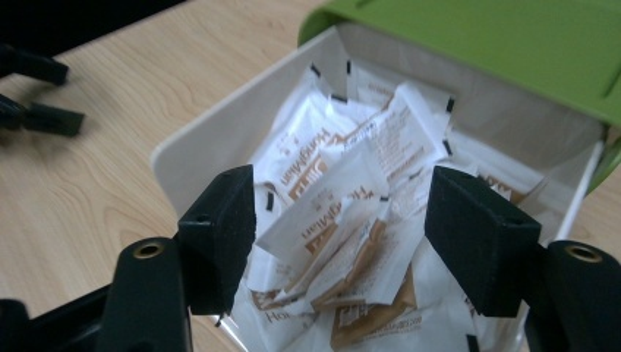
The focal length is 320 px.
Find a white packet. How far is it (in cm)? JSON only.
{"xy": [352, 179], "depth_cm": 14.6}
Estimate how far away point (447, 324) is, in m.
0.104
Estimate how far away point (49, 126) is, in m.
0.264
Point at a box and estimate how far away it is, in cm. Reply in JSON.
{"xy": [547, 137], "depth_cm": 14.0}
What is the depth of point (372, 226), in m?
0.123
